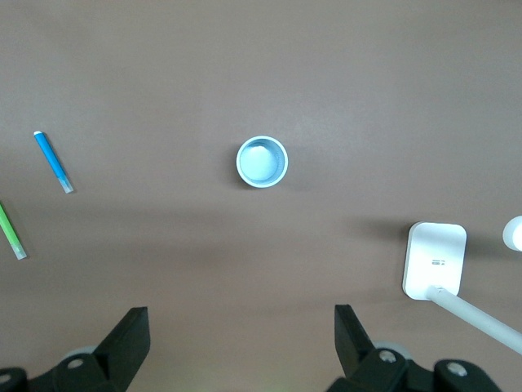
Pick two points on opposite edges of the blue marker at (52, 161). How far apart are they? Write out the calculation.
Physical span ≈ 13.0 cm
Endpoints: (37, 131), (69, 192)
Apparent span = √((69 − 37)² + (192 − 131)²) = 69 px
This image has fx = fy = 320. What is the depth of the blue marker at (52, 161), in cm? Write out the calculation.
Distance = focal length × physical span ÷ apparent span = 320 × 13.0 ÷ 69 = 60.3 cm
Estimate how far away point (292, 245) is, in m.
0.660
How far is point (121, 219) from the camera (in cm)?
64.4
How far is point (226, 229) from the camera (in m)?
0.653
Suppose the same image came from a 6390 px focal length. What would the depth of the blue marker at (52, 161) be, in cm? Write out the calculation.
Distance = focal length × physical span ÷ apparent span = 6390 × 13.0 ÷ 69 = 1203.9 cm
